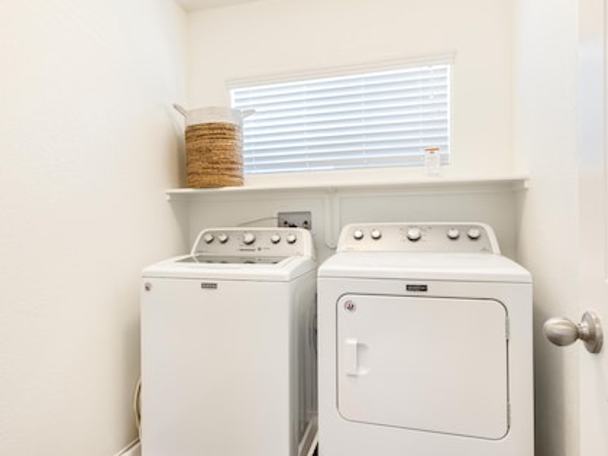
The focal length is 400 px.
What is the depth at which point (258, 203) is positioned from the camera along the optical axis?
7.68 feet

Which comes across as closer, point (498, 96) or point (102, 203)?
point (102, 203)

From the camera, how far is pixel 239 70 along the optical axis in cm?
238

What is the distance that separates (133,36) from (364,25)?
1.22m

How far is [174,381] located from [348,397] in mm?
689

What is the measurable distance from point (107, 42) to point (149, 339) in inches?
51.4

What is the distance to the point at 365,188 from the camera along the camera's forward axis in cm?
222

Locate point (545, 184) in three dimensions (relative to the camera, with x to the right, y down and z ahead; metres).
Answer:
(0.88, -0.16, 1.65)

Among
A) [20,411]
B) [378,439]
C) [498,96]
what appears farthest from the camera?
[498,96]

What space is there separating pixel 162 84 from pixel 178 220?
0.77m

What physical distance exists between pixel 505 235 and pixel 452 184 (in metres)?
0.36

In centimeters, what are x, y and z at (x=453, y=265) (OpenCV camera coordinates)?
(52, 13, 154)

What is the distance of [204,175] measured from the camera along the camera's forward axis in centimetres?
207

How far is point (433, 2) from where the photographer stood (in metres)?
2.18

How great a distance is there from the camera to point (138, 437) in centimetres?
183

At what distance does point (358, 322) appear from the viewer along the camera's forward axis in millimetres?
1487

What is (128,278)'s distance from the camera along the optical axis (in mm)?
1790

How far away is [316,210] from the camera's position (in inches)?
89.8

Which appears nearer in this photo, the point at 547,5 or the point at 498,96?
the point at 547,5

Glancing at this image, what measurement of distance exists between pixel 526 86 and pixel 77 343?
213 centimetres

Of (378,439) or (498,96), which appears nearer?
(378,439)

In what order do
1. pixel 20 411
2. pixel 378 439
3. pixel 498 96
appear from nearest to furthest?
1. pixel 20 411
2. pixel 378 439
3. pixel 498 96

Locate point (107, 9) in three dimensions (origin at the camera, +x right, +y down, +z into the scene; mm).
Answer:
(-873, -970, 1671)
